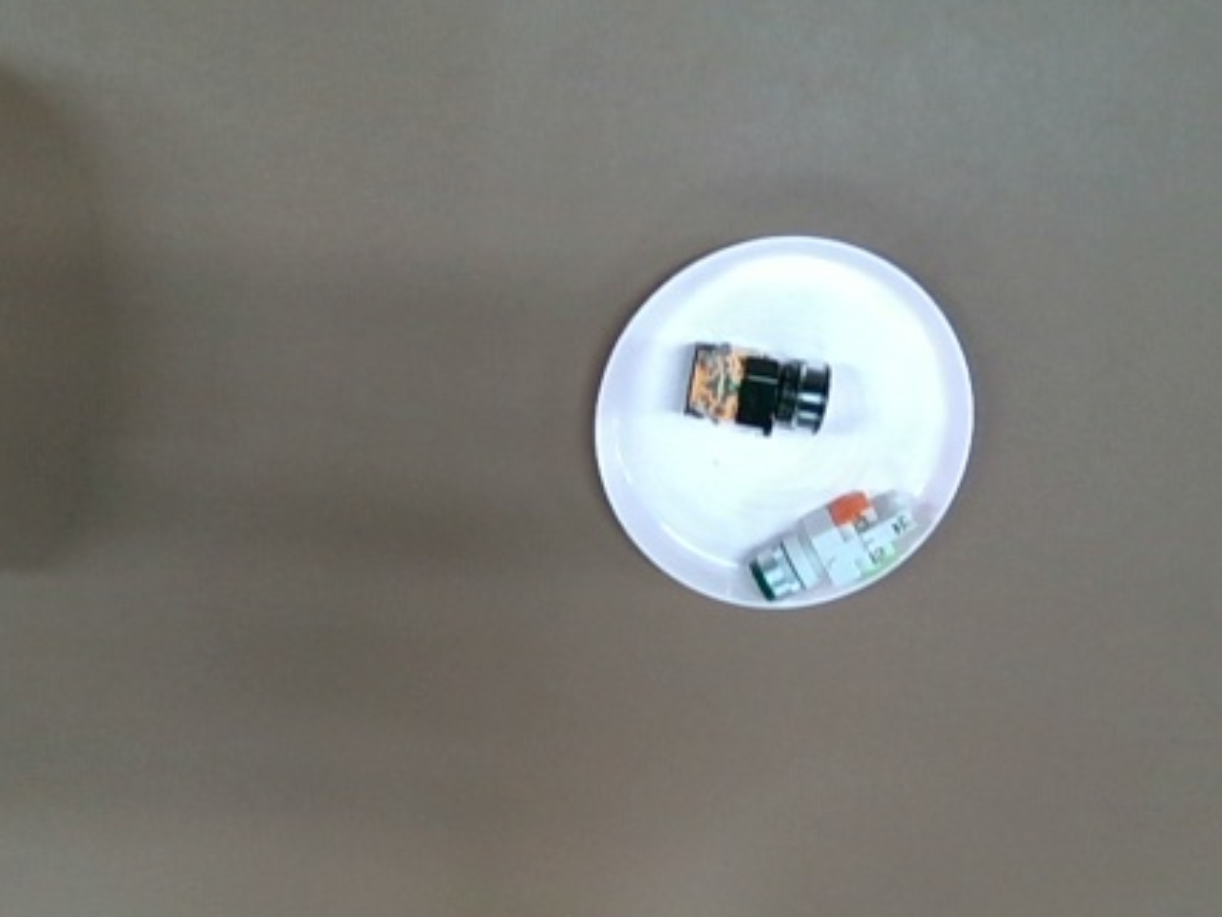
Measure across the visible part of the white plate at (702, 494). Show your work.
Real size ≈ 18.7 cm
Opposite edges: (596, 422), (972, 422)
Size in pixels = 972 − 596 = 376 px
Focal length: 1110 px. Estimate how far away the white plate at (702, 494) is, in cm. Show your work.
Distance = focal length × real size / size in pixels = 1110 × 18.7 / 376 = 55.2 cm
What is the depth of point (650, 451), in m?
0.562
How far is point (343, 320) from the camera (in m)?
0.548
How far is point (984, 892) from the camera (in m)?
0.654
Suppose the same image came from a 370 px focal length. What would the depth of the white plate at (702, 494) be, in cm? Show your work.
Distance = focal length × real size / size in pixels = 370 × 18.7 / 376 = 18.4 cm
